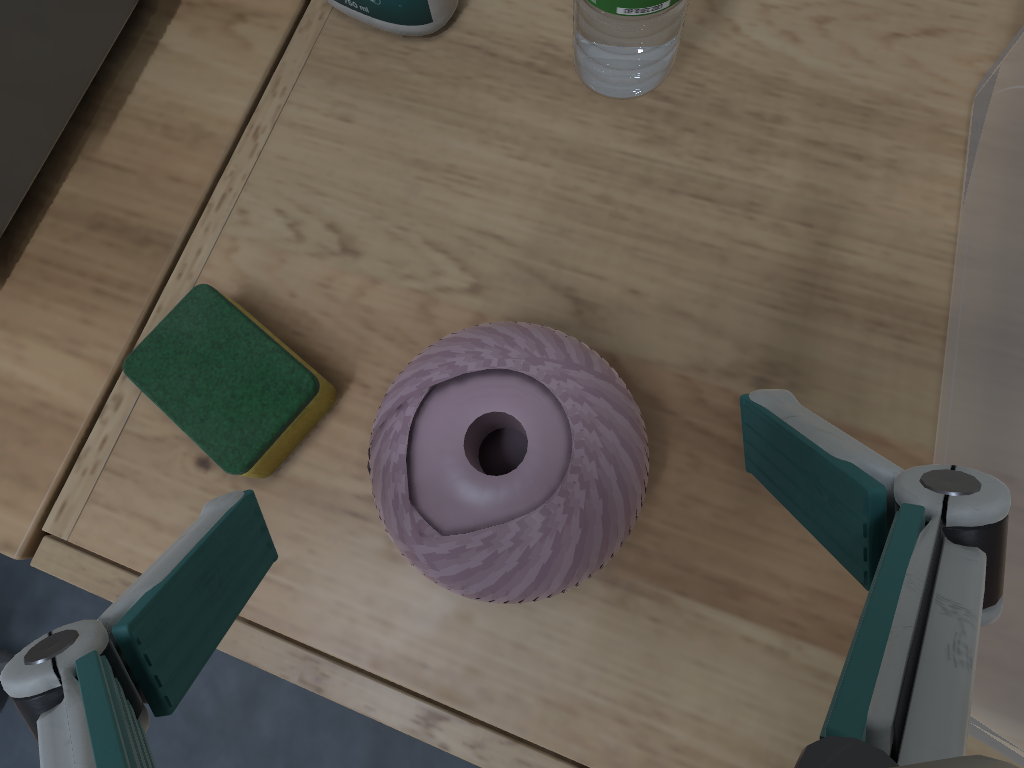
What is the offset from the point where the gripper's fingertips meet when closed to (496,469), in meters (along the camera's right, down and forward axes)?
(-0.003, 0.009, 0.074)

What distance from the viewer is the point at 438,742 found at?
0.909 ft

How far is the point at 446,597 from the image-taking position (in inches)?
11.45

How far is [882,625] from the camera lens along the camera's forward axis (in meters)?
0.078

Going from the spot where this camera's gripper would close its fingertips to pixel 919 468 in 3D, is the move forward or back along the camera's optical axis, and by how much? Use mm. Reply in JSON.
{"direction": "back", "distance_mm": 61}

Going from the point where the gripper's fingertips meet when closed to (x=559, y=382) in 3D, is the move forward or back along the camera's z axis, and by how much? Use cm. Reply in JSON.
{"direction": "forward", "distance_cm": 4.4}

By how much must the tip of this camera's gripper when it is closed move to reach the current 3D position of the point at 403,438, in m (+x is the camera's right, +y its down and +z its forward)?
(-0.038, -0.007, 0.046)

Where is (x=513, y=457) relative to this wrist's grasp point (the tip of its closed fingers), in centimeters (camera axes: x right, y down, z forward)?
(0.4, 0.4, 7.4)

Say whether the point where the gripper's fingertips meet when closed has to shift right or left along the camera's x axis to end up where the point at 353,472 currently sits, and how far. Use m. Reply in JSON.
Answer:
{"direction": "left", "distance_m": 0.083}

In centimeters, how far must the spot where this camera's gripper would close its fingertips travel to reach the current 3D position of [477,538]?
4.4

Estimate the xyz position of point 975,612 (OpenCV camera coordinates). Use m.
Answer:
(0.070, 0.034, 0.086)

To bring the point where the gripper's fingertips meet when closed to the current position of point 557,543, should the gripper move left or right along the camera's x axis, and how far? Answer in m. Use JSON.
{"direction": "right", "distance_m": 0.020}

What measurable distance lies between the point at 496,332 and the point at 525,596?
0.105 metres

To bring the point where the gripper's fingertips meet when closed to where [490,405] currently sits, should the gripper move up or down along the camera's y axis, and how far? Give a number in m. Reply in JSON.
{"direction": "up", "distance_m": 0.020}

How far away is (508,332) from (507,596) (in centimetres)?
10.4

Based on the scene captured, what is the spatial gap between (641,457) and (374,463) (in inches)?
4.23

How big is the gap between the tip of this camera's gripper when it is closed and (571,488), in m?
0.043

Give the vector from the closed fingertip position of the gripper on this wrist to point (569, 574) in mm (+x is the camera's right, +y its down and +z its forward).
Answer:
(26, 45, 47)

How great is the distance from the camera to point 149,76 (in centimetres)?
38.8

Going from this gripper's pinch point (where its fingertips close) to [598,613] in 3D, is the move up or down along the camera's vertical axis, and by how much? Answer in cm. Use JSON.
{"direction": "down", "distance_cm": 8.6}
